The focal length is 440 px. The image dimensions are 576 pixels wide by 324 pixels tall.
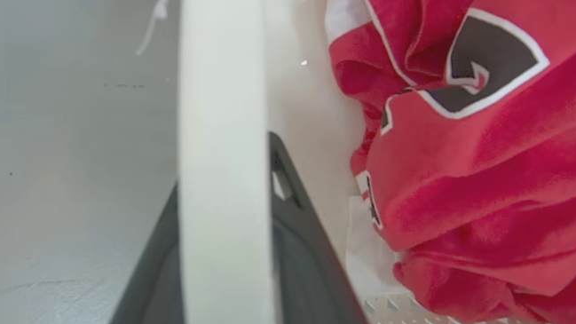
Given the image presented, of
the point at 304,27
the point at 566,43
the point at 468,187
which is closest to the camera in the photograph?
the point at 566,43

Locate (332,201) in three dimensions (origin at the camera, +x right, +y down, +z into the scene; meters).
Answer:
(0.019, 0.017, 0.194)

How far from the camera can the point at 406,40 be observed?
15.4cm

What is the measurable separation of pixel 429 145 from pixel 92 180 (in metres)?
0.150

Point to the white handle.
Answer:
[224, 38]

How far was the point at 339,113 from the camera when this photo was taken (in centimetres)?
18.6

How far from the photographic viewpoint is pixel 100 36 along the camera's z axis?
7.33 inches

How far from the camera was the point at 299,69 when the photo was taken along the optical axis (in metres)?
0.181

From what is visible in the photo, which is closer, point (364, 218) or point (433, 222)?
point (433, 222)

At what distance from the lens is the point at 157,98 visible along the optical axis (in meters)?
0.200

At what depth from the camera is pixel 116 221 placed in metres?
0.208

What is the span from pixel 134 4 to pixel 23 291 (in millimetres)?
149

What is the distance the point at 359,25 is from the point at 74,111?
0.131m

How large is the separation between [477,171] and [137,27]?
15.0 cm

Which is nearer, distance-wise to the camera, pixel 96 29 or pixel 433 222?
pixel 433 222

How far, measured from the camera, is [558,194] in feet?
0.462

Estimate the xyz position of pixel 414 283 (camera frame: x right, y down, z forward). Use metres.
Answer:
(0.047, 0.045, 0.176)

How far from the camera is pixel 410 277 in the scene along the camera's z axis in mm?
175
